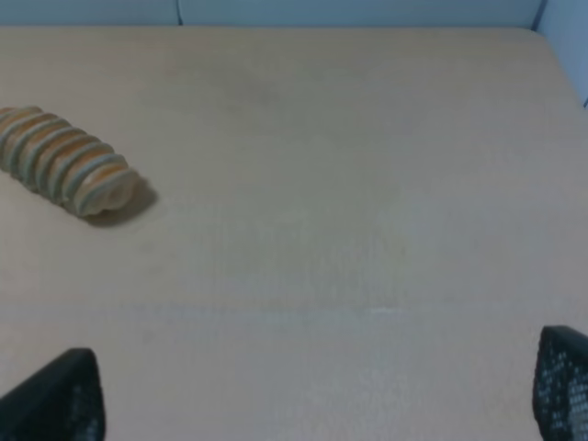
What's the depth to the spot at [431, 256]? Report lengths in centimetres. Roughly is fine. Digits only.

42

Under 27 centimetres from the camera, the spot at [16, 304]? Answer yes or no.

no

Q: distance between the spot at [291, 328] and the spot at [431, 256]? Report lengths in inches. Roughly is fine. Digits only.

5

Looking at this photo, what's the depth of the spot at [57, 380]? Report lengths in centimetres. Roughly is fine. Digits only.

9

